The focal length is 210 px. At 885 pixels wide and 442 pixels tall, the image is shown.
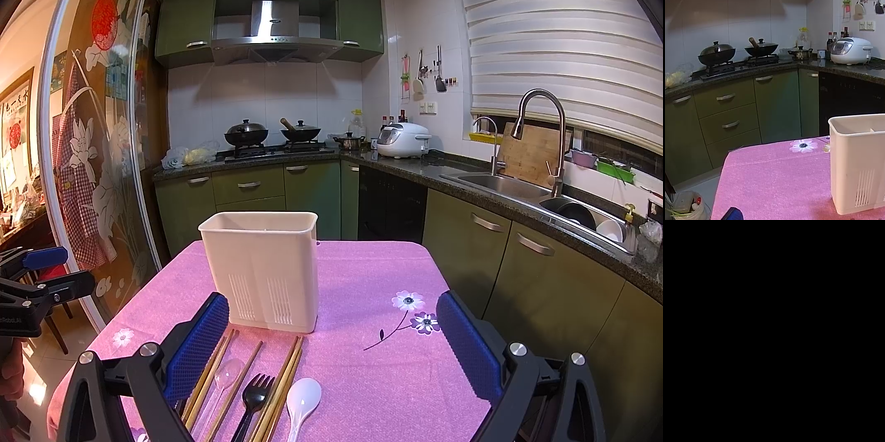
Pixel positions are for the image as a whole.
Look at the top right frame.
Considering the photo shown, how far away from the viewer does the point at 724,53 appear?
1607 millimetres

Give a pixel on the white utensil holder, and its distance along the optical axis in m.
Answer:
[877,162], 0.259 m

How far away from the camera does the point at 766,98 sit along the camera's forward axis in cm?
169.9

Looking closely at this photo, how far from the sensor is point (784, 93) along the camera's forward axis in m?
1.761

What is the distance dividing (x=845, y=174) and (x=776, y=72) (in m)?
1.466

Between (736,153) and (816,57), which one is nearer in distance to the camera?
(736,153)

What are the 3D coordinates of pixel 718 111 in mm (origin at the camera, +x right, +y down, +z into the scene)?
(-433, 1, 1537)

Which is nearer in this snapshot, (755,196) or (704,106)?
(755,196)

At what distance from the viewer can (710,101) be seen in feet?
4.887

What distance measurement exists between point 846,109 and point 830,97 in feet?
0.537

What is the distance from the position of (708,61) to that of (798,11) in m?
1.222

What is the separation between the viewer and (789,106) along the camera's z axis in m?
1.818

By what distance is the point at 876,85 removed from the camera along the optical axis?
1.036 m

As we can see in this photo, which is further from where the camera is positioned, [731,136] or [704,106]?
[731,136]

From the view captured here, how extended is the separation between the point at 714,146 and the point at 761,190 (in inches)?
50.48

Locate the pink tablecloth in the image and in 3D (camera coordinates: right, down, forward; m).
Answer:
(780, 187), at (0.008, 0.156, 0.397)

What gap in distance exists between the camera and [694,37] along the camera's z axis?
5.873 feet

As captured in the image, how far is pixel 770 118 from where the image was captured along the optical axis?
1768 mm

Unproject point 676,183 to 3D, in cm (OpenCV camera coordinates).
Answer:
(-85.0, 53.9, 149.3)
